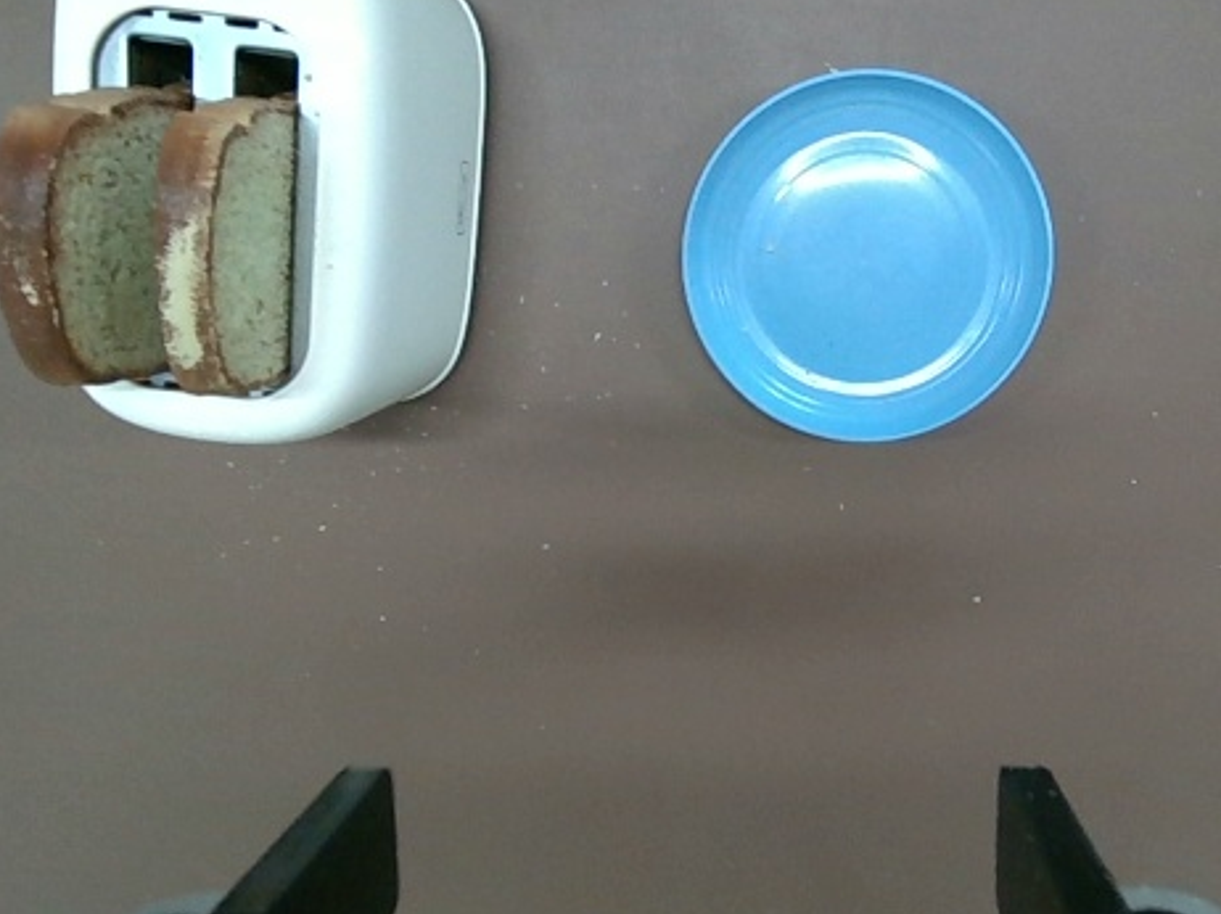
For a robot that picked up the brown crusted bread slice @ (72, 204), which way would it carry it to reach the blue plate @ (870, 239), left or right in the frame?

right

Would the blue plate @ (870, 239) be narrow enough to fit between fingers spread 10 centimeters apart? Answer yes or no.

no

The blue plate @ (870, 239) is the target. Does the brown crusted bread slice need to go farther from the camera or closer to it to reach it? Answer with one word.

farther

